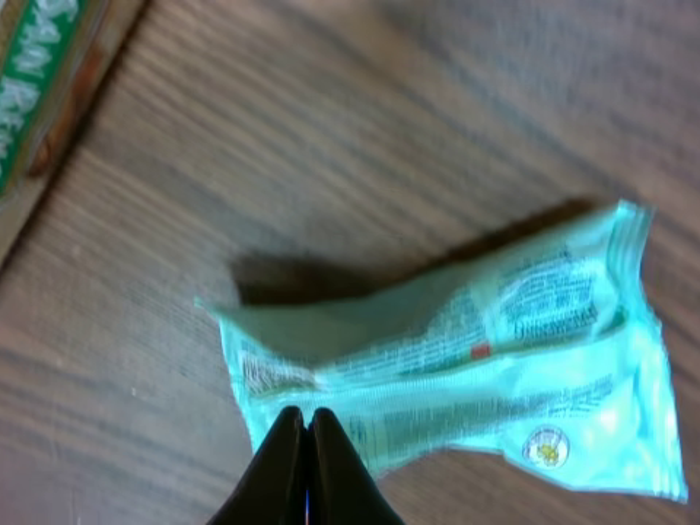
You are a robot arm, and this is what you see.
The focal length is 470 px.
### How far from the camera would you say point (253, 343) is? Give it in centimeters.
14.0

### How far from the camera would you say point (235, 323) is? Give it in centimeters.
14.6

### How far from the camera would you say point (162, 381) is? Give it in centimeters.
17.5

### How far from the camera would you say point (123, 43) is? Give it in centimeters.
13.7

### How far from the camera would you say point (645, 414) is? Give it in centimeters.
13.3

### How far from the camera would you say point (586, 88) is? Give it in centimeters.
13.4

